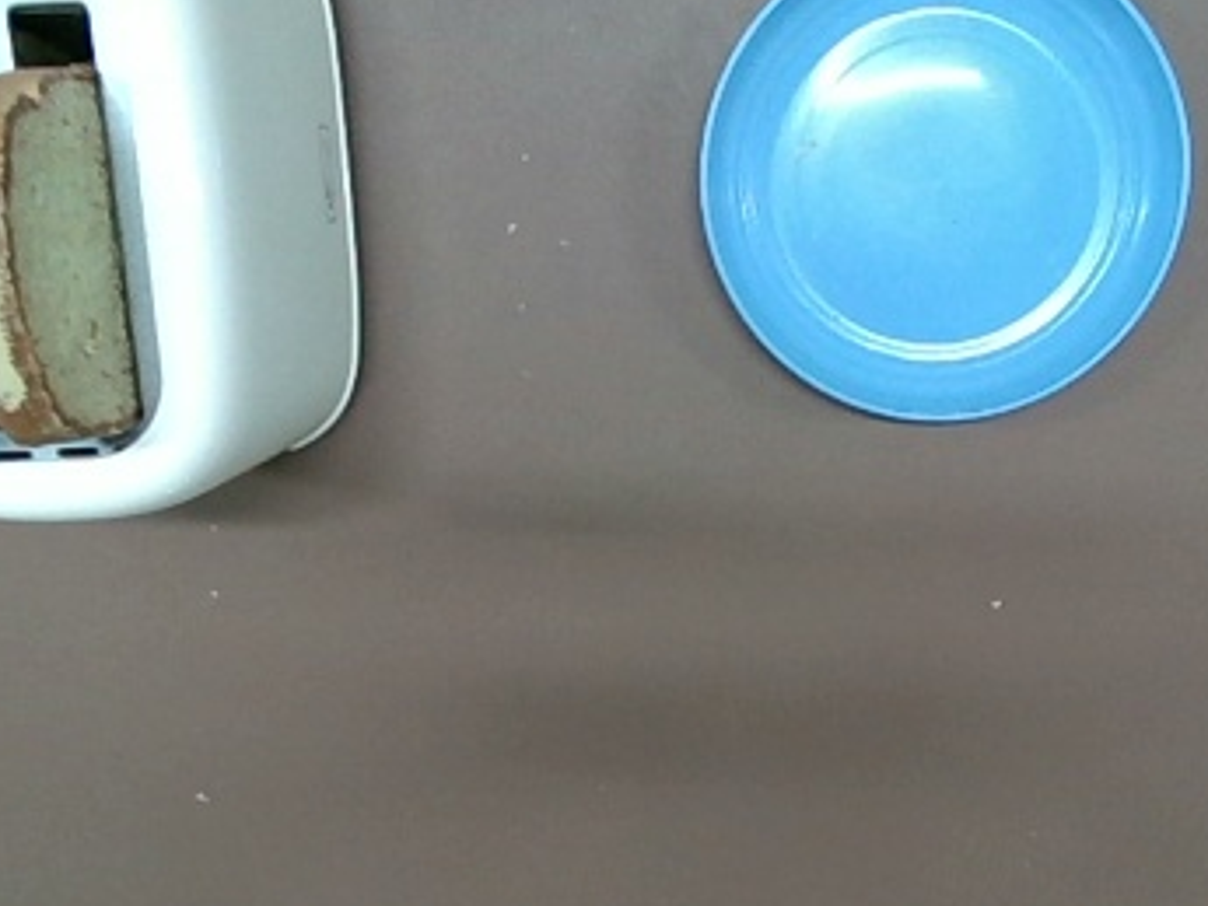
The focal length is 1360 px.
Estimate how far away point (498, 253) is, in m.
0.575
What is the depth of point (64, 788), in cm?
63.1
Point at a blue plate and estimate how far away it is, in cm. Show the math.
Location: (947, 152)
Opposite edges: (702, 171), (1188, 171)
Size in pixels = 1188 - 702 = 486 px
True size ≈ 19.6 cm
Distance from the camera = focal length × true size / size in pixels = 1360 × 19.6 / 486 = 54.8 cm
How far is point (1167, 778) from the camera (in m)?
0.627
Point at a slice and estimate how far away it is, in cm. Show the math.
Location: (26, 197)
Opposite edges: (8, 76), (57, 440)
Size in pixels = √((57 - 8)² + (440 - 76)²) = 367 px
True size ≈ 9.9 cm
Distance from the camera = focal length × true size / size in pixels = 1360 × 9.9 / 367 = 36.7 cm
